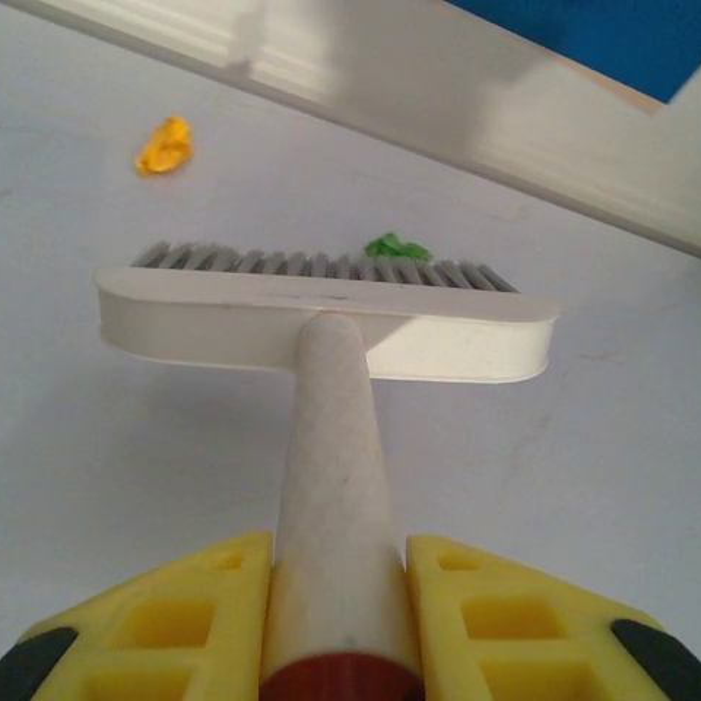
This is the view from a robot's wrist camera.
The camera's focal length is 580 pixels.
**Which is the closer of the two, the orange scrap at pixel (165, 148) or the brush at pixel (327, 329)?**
the brush

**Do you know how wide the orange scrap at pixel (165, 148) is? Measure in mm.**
29 mm

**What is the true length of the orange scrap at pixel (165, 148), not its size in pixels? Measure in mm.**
51 mm

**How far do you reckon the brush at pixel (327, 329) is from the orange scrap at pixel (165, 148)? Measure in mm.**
311 mm

